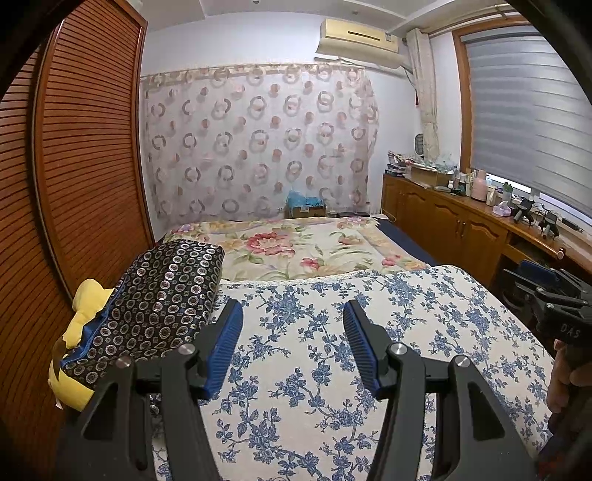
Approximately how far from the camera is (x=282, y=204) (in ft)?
6.91

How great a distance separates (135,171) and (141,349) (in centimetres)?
106.7

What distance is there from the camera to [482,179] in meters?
1.21

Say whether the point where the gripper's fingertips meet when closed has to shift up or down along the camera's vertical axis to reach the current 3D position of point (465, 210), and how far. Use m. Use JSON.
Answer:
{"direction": "up", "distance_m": 0.269}

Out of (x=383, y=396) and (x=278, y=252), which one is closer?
(x=383, y=396)

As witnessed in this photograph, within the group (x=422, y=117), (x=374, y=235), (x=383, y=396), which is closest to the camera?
(x=383, y=396)

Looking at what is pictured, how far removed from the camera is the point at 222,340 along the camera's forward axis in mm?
84

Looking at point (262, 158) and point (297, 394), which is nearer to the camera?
point (297, 394)

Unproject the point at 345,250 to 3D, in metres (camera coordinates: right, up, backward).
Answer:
(0.261, -0.025, -1.115)

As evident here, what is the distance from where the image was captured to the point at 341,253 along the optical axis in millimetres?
1089

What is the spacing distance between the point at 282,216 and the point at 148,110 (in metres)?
1.67

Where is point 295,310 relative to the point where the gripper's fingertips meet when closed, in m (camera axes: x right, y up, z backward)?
(0.005, -0.067, -0.217)

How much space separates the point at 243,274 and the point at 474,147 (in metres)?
2.05

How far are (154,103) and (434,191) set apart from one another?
2481 millimetres

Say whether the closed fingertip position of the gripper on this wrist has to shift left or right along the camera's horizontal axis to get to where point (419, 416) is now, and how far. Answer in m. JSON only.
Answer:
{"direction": "right", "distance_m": 0.035}

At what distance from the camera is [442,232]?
1.42 metres

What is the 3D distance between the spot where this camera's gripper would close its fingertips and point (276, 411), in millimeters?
159

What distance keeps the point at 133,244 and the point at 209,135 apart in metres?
1.25

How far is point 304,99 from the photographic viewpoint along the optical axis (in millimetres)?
1715

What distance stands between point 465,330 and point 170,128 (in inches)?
87.89

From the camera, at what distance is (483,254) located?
1.04 metres

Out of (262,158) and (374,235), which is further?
(262,158)

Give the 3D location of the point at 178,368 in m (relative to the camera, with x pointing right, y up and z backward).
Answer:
(-0.039, -0.042, -0.062)

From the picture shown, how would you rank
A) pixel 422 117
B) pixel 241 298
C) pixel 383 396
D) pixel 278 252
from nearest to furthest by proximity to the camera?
pixel 383 396 → pixel 241 298 → pixel 278 252 → pixel 422 117

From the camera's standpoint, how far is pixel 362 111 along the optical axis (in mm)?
1809

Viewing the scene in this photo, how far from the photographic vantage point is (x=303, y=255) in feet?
3.57

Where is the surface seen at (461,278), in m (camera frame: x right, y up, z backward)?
(0.380, -0.073, -0.405)
